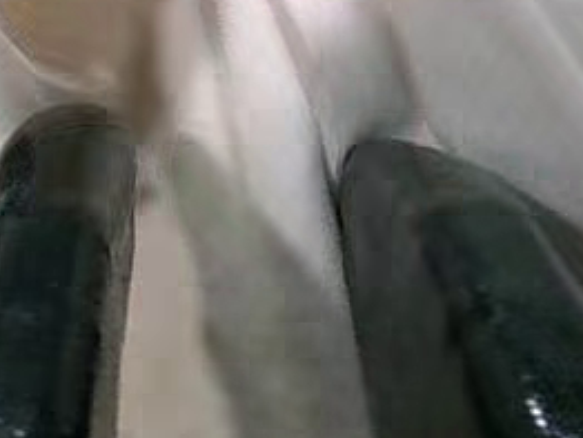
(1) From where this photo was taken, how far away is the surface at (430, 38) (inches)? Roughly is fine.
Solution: about 4 inches
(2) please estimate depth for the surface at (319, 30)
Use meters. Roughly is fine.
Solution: about 0.10 meters
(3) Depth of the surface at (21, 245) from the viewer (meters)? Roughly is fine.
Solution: about 0.07 meters
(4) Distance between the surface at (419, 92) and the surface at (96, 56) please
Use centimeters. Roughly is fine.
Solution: about 4 centimeters
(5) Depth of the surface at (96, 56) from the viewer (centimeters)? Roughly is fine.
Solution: about 11 centimeters
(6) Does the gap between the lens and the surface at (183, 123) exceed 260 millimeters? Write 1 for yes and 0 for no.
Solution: 0
